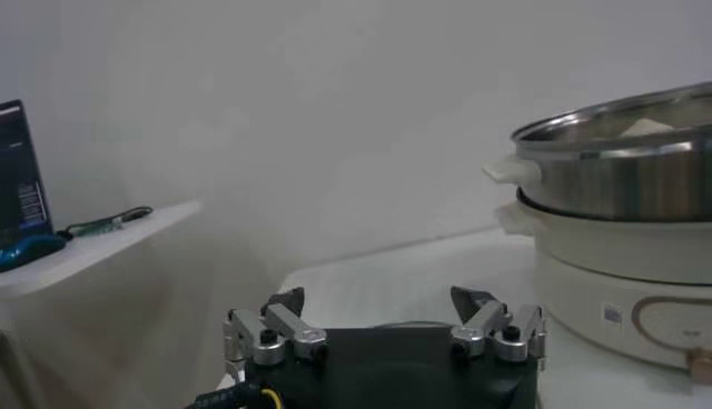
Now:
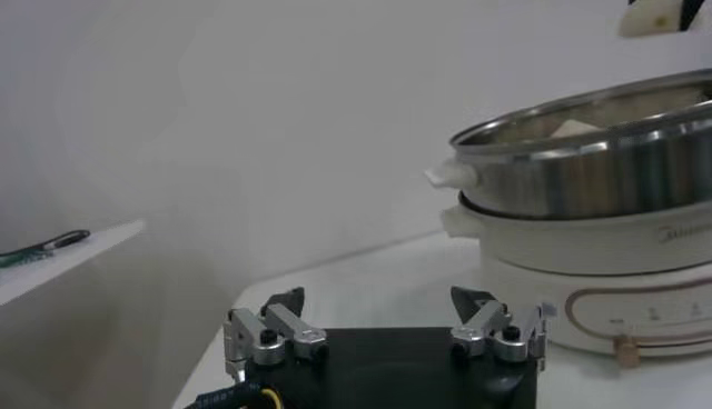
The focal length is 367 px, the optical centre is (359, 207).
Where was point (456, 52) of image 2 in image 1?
[518, 45]
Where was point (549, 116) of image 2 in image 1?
[620, 113]
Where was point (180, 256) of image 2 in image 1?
[232, 237]
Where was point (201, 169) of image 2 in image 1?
[256, 155]
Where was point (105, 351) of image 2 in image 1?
[159, 321]
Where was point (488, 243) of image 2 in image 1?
[547, 243]
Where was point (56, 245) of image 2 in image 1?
[123, 219]
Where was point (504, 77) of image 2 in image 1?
[568, 72]
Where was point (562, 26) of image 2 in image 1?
[638, 17]
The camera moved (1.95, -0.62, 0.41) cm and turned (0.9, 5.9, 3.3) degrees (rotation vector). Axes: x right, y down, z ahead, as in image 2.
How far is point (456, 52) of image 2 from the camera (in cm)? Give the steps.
In image 1: (518, 45)
Lens distortion: small
Without the rotation = (518, 45) rotated by (-0.9, -5.9, -3.3) degrees = (465, 50)
Shift in x = 465 - 456 = 9 px, too small to triangulate
Estimated depth ≈ 69.0 cm
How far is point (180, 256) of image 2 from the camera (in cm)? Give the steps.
In image 1: (232, 237)
Lens distortion: small
Without the rotation = (232, 237) rotated by (-0.9, -5.9, -3.3) degrees = (190, 253)
Shift in x = 190 - 180 = 10 px
Pixels from centre = 190 - 359 = -169 px
Depth = (focal length · move right - pixels from centre · move ahead) / shift = (367 · 1.95 - (-169) · 0.41) / 10 = (715.65 - (-69.29)) / 10 = 784.94 / 10 = 78.5 cm
